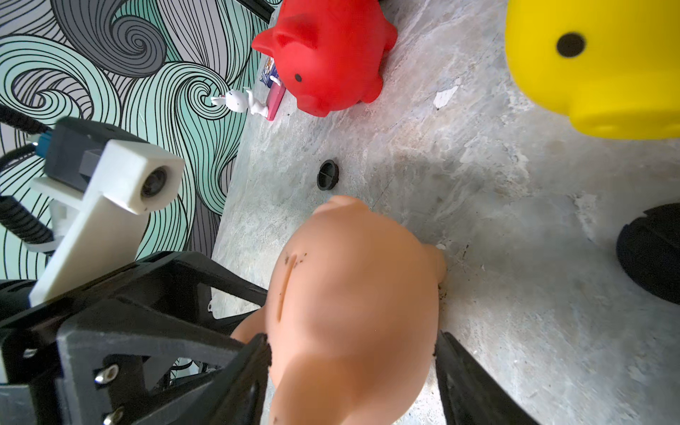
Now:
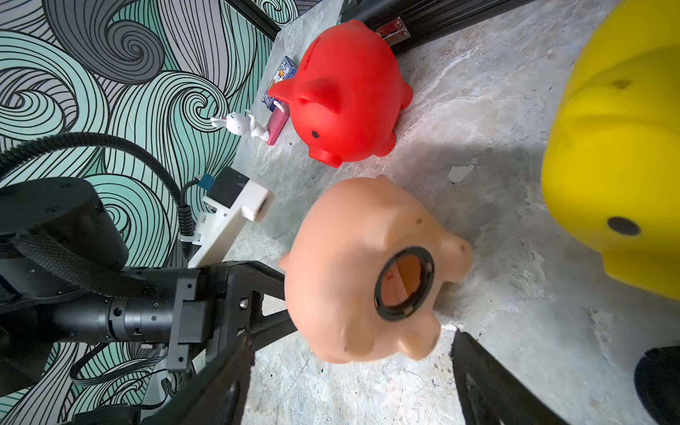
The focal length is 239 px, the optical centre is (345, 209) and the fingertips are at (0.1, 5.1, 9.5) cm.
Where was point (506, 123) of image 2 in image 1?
[488, 34]
